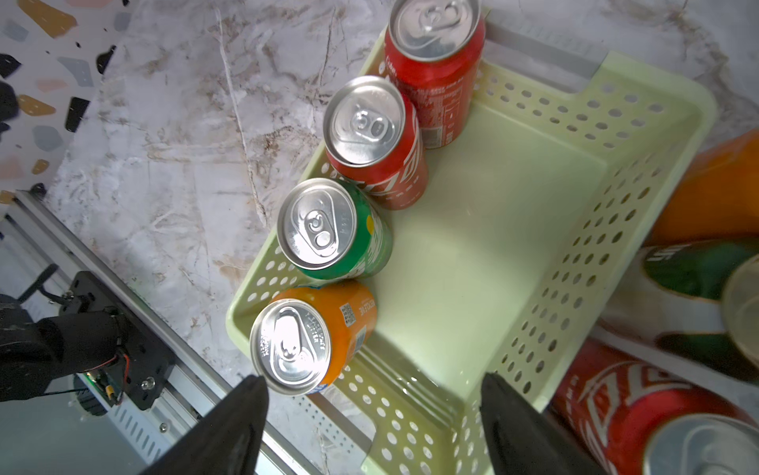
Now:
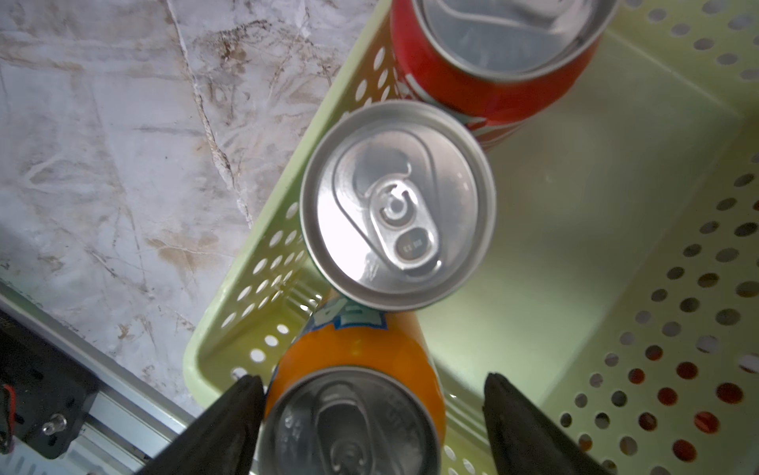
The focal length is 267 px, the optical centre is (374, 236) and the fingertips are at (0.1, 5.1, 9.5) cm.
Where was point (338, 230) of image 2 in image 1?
[295, 238]
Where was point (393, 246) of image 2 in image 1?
[315, 240]
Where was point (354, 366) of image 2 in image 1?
[294, 299]
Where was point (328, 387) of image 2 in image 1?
[287, 307]
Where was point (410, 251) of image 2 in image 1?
[322, 242]
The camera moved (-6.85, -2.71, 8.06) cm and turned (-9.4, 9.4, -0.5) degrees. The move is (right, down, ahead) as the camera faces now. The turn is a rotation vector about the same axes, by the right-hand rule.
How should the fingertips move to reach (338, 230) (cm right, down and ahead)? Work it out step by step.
In image 1: (295, 238)
Lens distortion: small
With the camera's turn undone = (295, 238) rotated by (9.4, -9.4, 0.5) degrees = (243, 191)
Disparity in x = 243 - 338 = -95 px
Pixels from centre = 243 - 374 = -131 px
Depth = (focal length × move right - pixels from centre × move ahead) / disparity = (267 × (-6.85) - (-131) × 8.06) / (-95) = (-1828.95 - (-1055.86)) / (-95) = -773.09 / (-95) = 8.1 cm
Right of the camera = (x - centre x) × depth / focal length = (338 - 374) × 8.1 / 267 = -1.1 cm
Down from the camera = (y - centre y) × depth / focal length = (230 - 236) × 8.1 / 267 = -0.2 cm
Offset = (right, down, depth) - fingertips = (-1.1, -0.2, 8.1) - (0.1, 5.1, 9.5) = (-1.2, -5.3, -1.4) cm
Would the fingertips close on that exact spot? no
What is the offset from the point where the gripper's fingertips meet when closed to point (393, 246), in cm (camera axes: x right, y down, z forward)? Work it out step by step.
In image 1: (315, 240)
Lens distortion: small
With the camera's turn undone = (315, 240) rotated by (9.4, -9.4, 0.5) degrees = (266, 194)
Disparity in x = 266 - 393 = -127 px
Pixels from centre = 266 - 374 = -108 px
Depth = (focal length × move right - pixels from centre × move ahead) / disparity = (267 × (-6.85) - (-108) × 8.06) / (-127) = (-1828.95 - (-870.48)) / (-127) = -958.47 / (-127) = 7.5 cm
Right of the camera = (x - centre x) × depth / focal length = (393 - 374) × 7.5 / 267 = 0.5 cm
Down from the camera = (y - centre y) × depth / focal length = (246 - 236) × 7.5 / 267 = 0.3 cm
Offset = (right, down, depth) - fingertips = (0.5, 0.3, 7.5) - (0.1, 5.1, 9.5) = (0.4, -4.8, -2.0) cm
Would the fingertips close on that exact spot? no
